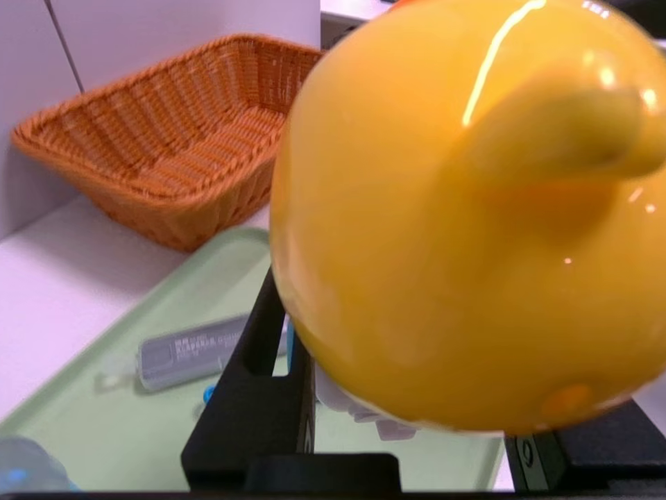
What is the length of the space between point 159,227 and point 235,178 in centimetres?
8.1

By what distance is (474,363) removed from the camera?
0.06 metres

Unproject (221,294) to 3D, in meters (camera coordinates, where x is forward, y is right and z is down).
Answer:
(0.358, -0.087, 0.035)

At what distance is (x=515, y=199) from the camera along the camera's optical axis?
0.06 m

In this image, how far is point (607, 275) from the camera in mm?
59

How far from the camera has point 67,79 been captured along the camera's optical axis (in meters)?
0.40

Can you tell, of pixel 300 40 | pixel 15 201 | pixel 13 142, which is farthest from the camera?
pixel 300 40

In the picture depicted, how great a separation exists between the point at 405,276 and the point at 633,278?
1.24 inches

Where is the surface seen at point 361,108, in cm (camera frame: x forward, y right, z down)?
(6.7, 0.4, -2.1)

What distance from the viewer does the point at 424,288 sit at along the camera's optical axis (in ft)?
0.20

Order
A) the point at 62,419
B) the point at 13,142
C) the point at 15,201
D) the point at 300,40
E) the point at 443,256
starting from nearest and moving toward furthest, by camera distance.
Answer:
the point at 443,256, the point at 62,419, the point at 13,142, the point at 15,201, the point at 300,40

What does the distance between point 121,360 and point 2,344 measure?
0.09 metres

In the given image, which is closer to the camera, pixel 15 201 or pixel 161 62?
pixel 15 201

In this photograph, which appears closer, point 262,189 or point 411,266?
point 411,266

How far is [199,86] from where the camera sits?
19.76 inches

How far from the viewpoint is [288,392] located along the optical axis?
84 mm

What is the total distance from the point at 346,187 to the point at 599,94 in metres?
0.03

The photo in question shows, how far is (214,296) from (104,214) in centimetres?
15.9

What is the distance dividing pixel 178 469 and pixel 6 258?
0.26 metres

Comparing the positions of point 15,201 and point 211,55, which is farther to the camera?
point 211,55

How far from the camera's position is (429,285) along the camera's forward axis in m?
0.06

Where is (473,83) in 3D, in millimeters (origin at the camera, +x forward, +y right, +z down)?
(61, 20, -23)

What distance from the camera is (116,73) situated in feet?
1.44
